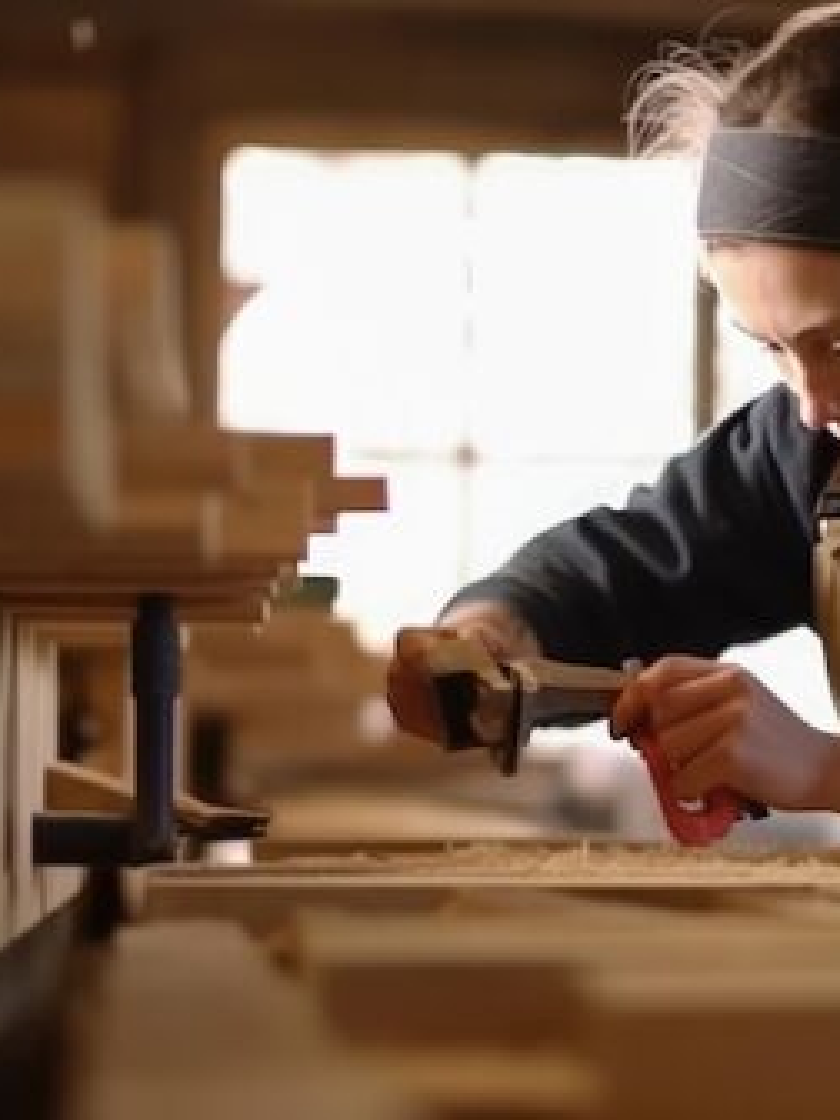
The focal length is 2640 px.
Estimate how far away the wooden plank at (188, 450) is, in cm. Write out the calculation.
Opposite edges: (118, 452), (240, 457)
Actual size ≈ 4.7 cm
Size in pixels = sqrt((240 - 118)^2 + (457 - 452)^2) = 122 px
Distance = focal length * actual size / size in pixels = 2640 * 4.7 / 122 = 101.7 cm
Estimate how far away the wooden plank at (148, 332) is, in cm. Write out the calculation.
Opposite edges: (139, 222), (154, 417)
Actual size ≈ 6.6 cm
Size in pixels = sqrt((154 - 139)^2 + (417 - 222)^2) = 196 px
Distance = focal length * actual size / size in pixels = 2640 * 6.6 / 196 = 88.9 cm
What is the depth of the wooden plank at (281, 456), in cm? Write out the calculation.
Opposite edges: (243, 454), (334, 458)
Actual size ≈ 5.1 cm
Size in pixels = sqrt((334 - 243)^2 + (458 - 454)^2) = 91 px
Distance = focal length * actual size / size in pixels = 2640 * 5.1 / 91 = 148.0 cm
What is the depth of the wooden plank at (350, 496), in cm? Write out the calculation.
Opposite edges: (320, 494), (389, 494)
Actual size ≈ 4.9 cm
Size in pixels = 389 - 320 = 69 px
Distance = focal length * actual size / size in pixels = 2640 * 4.9 / 69 = 187.5 cm
